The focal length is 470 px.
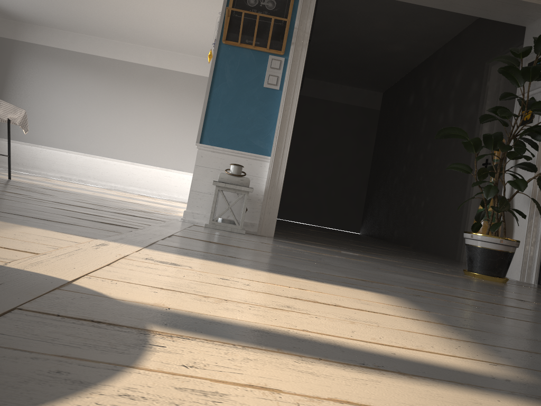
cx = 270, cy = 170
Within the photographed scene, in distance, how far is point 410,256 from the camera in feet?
14.0

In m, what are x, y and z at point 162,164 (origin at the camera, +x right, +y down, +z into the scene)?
(-2.19, -0.13, 9.52)

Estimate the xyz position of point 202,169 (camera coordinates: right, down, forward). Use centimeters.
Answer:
(-52, -1, 358)

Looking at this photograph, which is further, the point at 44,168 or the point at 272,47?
the point at 44,168

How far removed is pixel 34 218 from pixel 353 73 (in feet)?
25.3

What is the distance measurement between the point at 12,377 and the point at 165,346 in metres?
0.22

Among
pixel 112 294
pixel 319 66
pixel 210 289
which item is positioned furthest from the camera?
pixel 319 66

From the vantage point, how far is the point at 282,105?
360 centimetres

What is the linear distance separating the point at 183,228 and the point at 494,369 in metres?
2.11

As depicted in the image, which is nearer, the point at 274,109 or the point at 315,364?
the point at 315,364

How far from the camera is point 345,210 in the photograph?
9.67m

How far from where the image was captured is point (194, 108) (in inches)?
379

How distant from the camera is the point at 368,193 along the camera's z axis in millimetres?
9524

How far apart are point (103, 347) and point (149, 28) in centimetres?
861

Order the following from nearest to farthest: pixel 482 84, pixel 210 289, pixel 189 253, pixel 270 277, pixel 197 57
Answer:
pixel 210 289, pixel 270 277, pixel 189 253, pixel 482 84, pixel 197 57

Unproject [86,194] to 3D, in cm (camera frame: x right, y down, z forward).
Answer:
(-194, 25, 494)

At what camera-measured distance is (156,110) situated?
377 inches

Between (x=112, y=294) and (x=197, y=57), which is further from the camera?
(x=197, y=57)

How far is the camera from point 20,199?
269 cm

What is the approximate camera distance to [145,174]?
9.49m

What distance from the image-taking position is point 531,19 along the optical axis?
4.07 meters

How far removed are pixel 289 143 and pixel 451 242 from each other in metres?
2.88

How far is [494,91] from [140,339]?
5.51 meters
